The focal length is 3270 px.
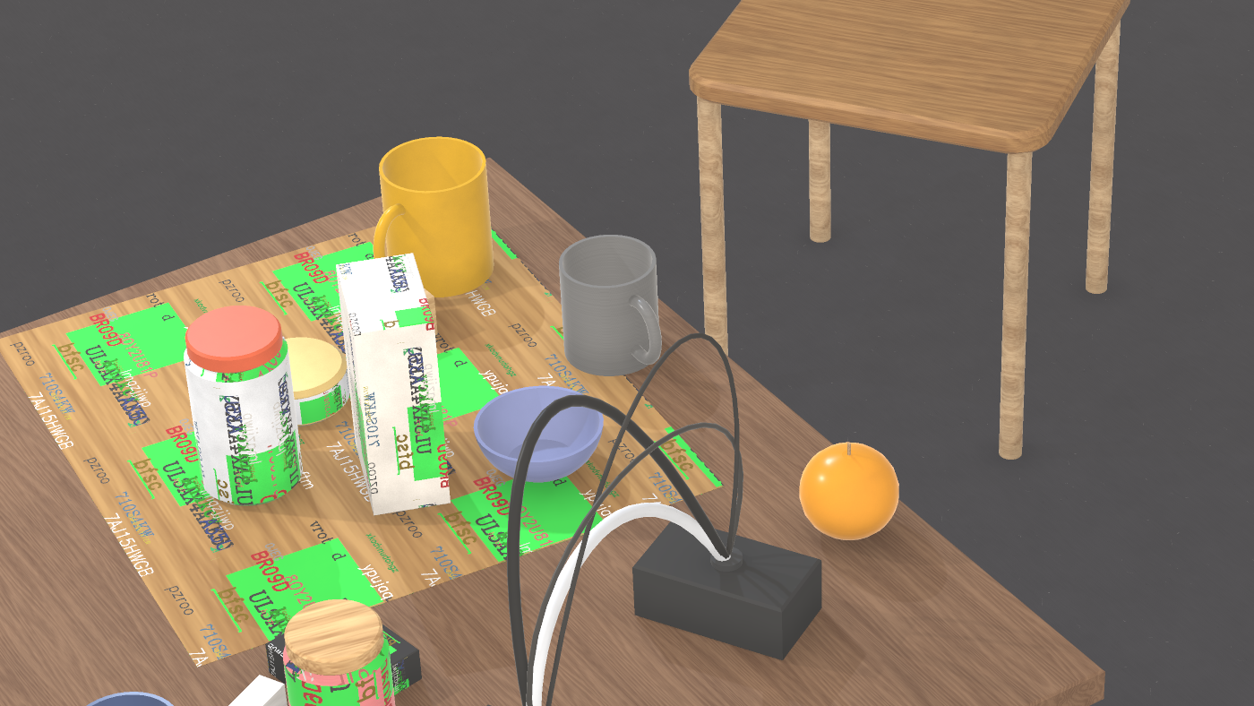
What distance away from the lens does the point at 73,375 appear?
2710 millimetres

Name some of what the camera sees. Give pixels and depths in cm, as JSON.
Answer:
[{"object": "jar", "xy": [338, 657], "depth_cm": 217.0}]

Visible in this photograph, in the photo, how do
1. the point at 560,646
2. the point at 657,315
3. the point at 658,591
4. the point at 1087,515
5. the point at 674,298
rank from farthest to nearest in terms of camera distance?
1. the point at 674,298
2. the point at 1087,515
3. the point at 657,315
4. the point at 658,591
5. the point at 560,646

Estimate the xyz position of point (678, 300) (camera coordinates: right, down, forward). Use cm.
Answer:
(6.7, -6.8, 427.0)

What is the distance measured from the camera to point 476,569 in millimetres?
2477

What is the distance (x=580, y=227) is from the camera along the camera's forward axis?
442.6cm

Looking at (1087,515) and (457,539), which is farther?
(1087,515)

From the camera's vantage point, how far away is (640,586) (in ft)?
7.88

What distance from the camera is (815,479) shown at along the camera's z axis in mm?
2456

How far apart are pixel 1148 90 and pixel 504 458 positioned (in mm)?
2336

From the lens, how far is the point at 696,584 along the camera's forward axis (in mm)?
2375

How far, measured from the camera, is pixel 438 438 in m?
2.51

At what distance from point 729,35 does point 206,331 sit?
4.975 ft

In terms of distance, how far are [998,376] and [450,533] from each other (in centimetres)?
169.9

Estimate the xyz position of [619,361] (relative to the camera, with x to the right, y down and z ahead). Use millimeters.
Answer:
(-6, 7, 2670)

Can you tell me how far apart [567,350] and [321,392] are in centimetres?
21.1

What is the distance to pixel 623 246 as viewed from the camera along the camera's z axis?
8.836 ft

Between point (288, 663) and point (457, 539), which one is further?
point (457, 539)
